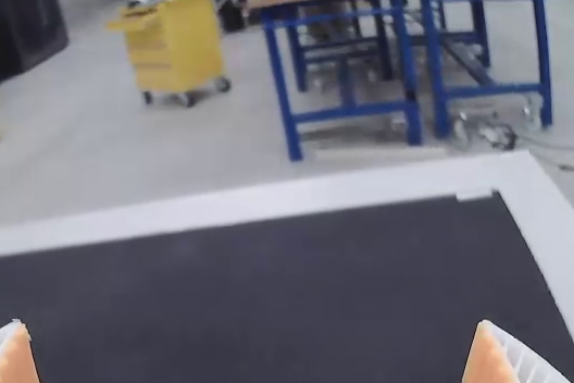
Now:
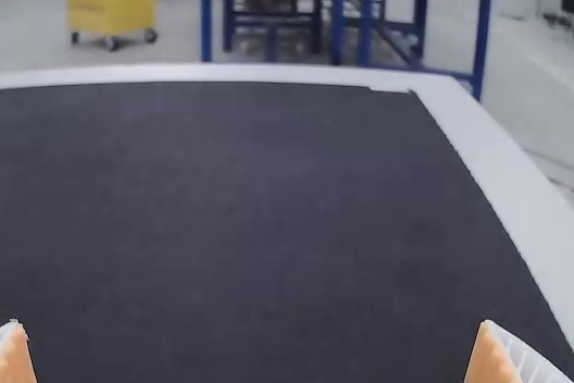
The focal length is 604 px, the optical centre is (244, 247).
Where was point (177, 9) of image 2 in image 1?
[243, 46]
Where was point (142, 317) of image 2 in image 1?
out of view
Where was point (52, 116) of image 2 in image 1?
[164, 277]
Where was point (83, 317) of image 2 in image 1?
out of view
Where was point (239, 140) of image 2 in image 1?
[347, 297]
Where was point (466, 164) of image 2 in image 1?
[549, 288]
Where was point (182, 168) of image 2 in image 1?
[301, 343]
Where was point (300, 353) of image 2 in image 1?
out of view
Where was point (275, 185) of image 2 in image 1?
[386, 355]
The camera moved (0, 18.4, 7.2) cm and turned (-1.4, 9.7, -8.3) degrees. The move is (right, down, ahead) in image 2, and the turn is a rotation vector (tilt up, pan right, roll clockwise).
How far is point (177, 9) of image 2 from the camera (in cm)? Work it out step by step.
Same point in image 1: (243, 46)
Lens distortion: too large to triangulate
Depth ≈ 518.9 cm
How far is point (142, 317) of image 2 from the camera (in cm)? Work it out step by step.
Same point in image 1: out of view, so can't triangulate
Depth ≈ 42.3 cm
